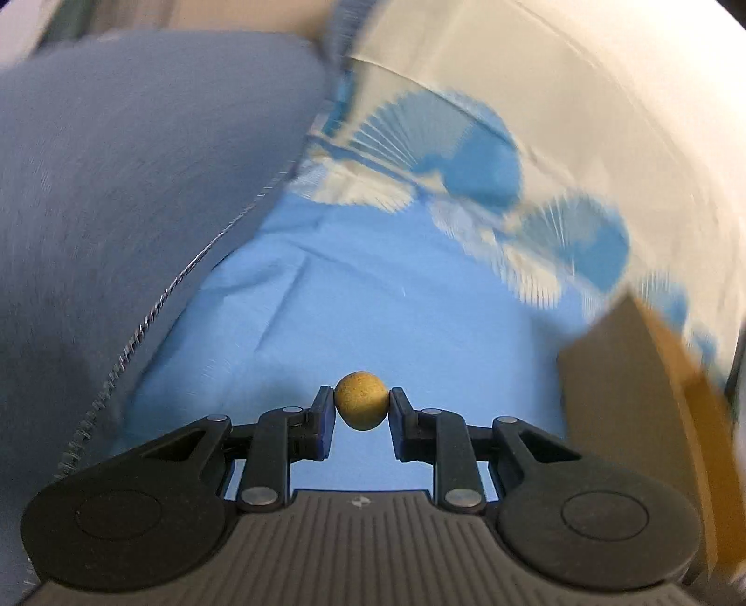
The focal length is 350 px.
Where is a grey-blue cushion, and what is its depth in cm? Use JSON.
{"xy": [121, 196], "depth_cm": 11.3}
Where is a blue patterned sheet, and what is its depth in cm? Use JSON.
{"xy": [373, 317], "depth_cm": 31.0}
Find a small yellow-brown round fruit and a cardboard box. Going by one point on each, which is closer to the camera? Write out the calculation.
Small yellow-brown round fruit: pixel (362, 400), depth: about 13.7 cm
Cardboard box: pixel (653, 401), depth: about 22.7 cm
Compare the depths: 13.7 < 22.7
Closer to the camera: small yellow-brown round fruit
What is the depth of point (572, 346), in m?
0.380
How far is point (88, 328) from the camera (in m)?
0.110
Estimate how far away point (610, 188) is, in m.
0.468
